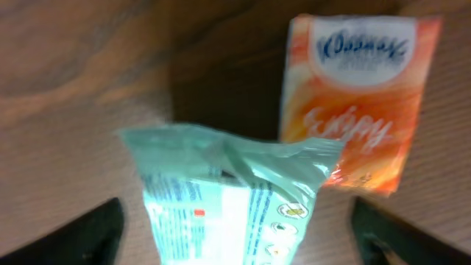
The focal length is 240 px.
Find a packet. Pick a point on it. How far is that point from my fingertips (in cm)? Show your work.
Where the fingertips would meet: pixel (232, 219), depth: about 9.5 cm
Packet: pixel (358, 59), depth: about 8.5 cm
Forward = object depth - fingertip depth = 8.5 - 9.5 = -1.0 cm
Right of the fingertips: about 4.5 cm
Down from the fingertips: about -6.1 cm
Distance = sqrt(forward^2 + right^2 + down^2) = sqrt((-1.0)^2 + 4.5^2 + (-6.1)^2) = 7.6 cm
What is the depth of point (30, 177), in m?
0.144
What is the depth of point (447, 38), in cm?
11.4
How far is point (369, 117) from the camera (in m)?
0.090
